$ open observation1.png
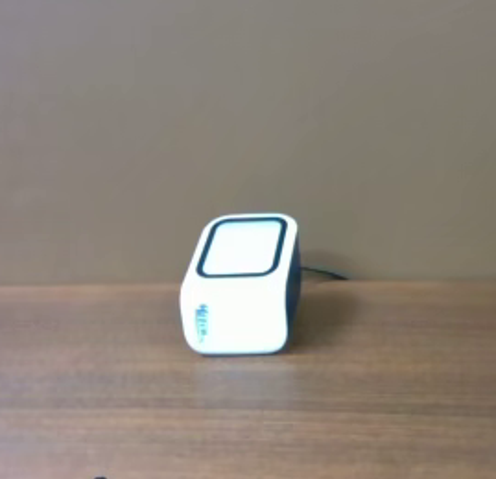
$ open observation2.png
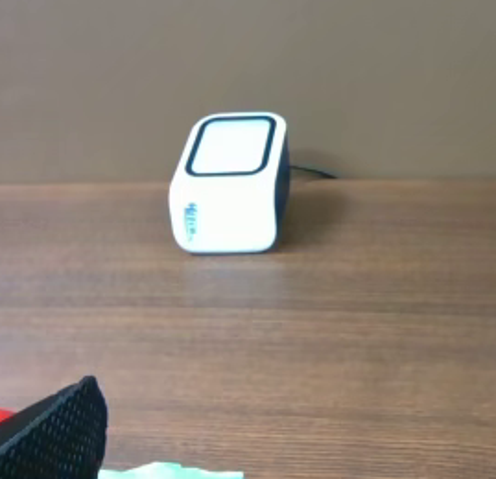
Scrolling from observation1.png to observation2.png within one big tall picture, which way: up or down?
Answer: down
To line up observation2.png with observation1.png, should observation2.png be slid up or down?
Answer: down
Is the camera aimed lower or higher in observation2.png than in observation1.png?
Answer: lower
